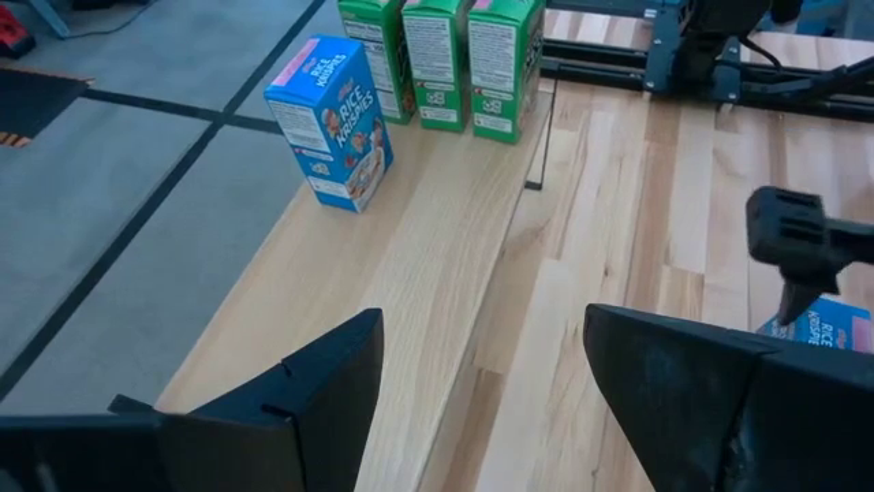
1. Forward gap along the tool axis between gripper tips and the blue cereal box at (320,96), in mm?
214 millimeters
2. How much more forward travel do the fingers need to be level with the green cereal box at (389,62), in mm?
321 millimeters
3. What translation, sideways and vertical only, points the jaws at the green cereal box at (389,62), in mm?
56 millimeters left and 78 millimeters up
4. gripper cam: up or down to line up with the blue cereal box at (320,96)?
up
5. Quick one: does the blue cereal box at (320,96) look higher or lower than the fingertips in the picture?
higher
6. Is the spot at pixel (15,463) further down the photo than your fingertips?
yes
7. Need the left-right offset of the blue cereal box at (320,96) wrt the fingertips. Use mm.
91 millimeters left
